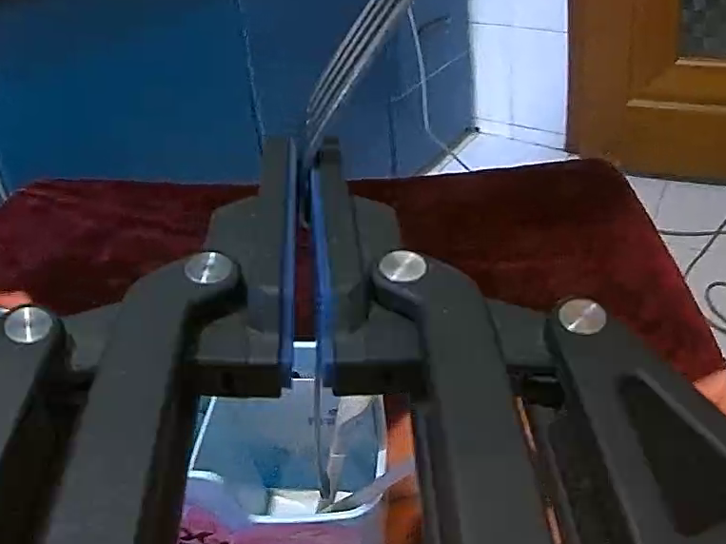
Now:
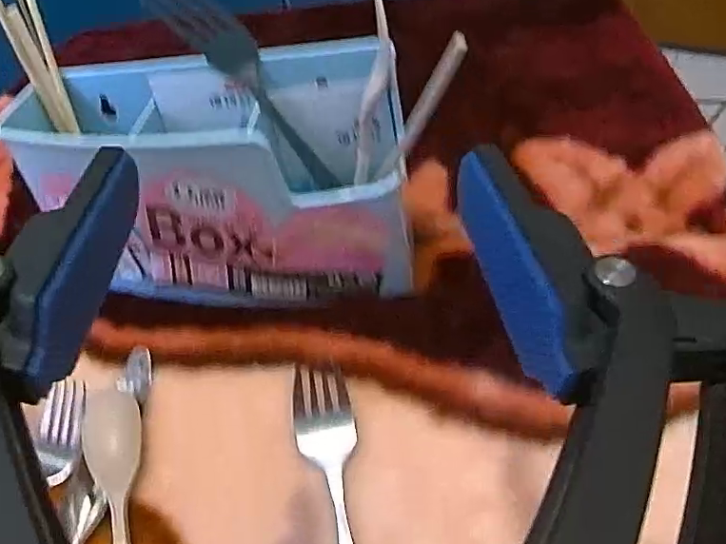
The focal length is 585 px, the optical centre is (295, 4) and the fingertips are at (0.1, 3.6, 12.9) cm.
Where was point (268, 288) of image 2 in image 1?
out of view
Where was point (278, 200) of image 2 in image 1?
[235, 516]
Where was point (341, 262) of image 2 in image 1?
out of view
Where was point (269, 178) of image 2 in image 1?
[223, 502]
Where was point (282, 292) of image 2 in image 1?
out of view
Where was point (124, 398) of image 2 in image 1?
out of view
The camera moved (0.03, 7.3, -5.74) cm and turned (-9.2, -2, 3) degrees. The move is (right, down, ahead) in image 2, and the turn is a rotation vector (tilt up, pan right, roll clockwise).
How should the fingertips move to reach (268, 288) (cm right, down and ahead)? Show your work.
Match in image 1: out of view, so can't triangulate
Depth: about 25.5 cm
Right of the camera: about -1.3 cm
Down from the camera: about 13.5 cm
From the fingertips = (right, down, depth) - fingertips = (-1.3, 13.5, 25.5) - (0.1, 3.6, 12.9) = (-1.4, 9.9, 12.6) cm
Between the fingers? no
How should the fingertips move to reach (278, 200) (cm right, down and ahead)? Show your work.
Match in image 1: (235, 516)
Lens distortion: too large to triangulate
Depth: about 22.8 cm
Right of the camera: about -0.7 cm
Down from the camera: about 7.9 cm
From the fingertips = (right, down, depth) - fingertips = (-0.7, 7.9, 22.8) - (0.1, 3.6, 12.9) = (-0.8, 4.3, 9.9) cm
Between the fingers? no
